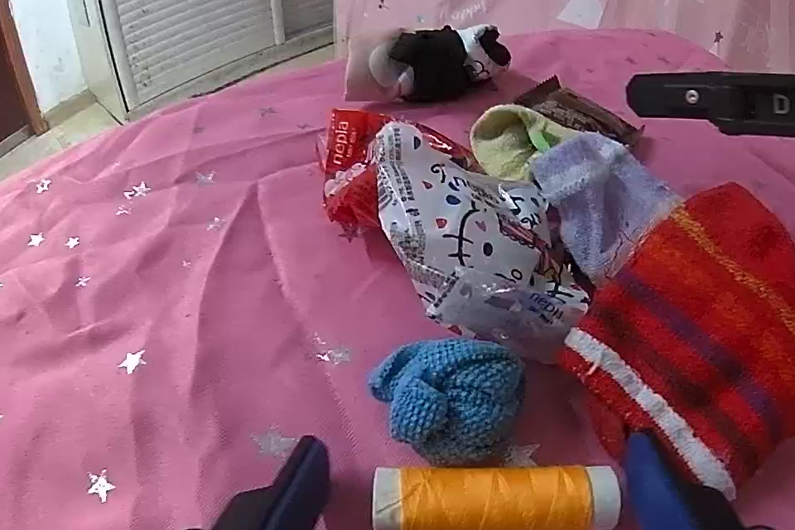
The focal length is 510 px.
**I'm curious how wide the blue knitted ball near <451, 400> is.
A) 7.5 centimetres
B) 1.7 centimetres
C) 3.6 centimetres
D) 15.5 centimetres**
C) 3.6 centimetres

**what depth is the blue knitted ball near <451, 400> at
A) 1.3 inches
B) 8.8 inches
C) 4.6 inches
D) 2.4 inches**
C) 4.6 inches

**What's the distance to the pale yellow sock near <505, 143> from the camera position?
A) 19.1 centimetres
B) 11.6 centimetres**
A) 19.1 centimetres

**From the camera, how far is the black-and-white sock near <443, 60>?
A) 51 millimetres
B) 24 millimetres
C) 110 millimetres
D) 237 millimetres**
D) 237 millimetres

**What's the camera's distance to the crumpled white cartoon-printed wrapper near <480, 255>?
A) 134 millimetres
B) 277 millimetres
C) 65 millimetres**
A) 134 millimetres

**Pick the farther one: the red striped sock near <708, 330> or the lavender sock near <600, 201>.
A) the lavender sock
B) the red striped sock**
A) the lavender sock

